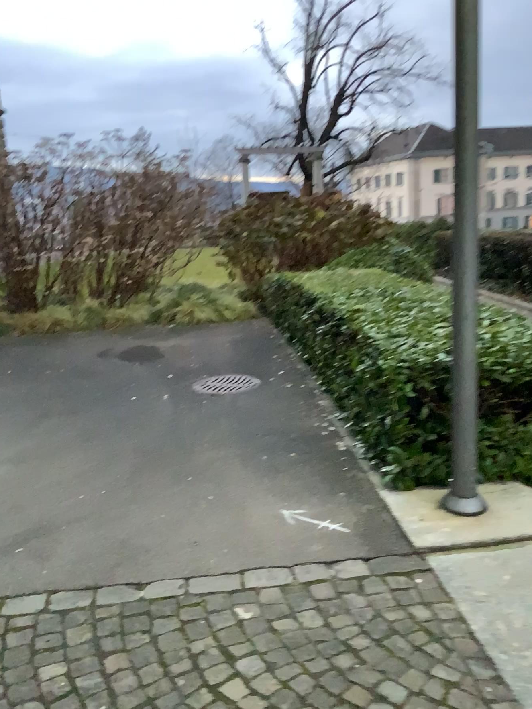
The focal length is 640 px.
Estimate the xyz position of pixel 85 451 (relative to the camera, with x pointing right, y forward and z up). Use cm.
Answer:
(-117, 416, -63)

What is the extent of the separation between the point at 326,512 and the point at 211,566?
69 cm

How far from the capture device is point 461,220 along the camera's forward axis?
9.17ft

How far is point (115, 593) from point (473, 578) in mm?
1446

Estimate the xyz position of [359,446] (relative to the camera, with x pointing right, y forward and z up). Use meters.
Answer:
(0.58, 3.97, -0.56)

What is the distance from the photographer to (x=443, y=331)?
3844 mm

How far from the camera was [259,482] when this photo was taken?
358 cm

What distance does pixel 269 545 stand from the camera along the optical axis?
9.56 ft

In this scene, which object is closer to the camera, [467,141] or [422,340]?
[467,141]

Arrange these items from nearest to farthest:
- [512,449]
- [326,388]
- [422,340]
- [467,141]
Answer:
[467,141] → [512,449] → [422,340] → [326,388]

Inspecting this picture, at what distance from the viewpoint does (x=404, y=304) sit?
4631 mm

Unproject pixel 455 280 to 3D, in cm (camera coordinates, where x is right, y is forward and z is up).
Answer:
(85, 285, 33)

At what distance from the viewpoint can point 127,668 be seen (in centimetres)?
219

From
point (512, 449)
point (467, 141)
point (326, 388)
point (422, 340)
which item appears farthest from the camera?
point (326, 388)

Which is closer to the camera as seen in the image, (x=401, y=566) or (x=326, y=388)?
(x=401, y=566)

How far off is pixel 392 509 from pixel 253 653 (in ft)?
3.88

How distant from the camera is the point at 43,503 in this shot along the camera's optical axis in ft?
11.3

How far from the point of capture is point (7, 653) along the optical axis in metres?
2.29

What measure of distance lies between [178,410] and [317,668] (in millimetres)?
2982

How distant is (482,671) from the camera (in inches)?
83.3

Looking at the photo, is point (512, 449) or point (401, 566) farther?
point (512, 449)

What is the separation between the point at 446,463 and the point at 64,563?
1953 mm

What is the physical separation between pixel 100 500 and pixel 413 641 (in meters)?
1.85
